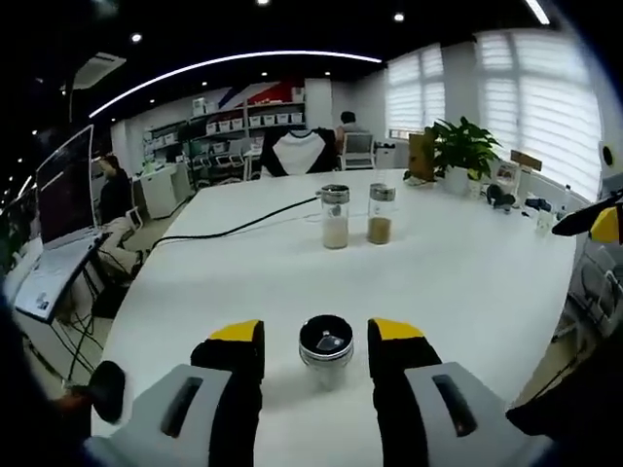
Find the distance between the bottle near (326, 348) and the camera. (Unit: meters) 0.134
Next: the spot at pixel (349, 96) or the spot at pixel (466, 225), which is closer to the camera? spot at pixel (466, 225)
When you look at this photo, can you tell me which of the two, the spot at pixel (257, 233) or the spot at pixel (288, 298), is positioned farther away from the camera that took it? spot at pixel (257, 233)
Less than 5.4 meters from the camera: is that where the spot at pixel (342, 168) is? yes
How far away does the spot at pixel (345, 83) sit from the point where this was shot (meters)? 4.415
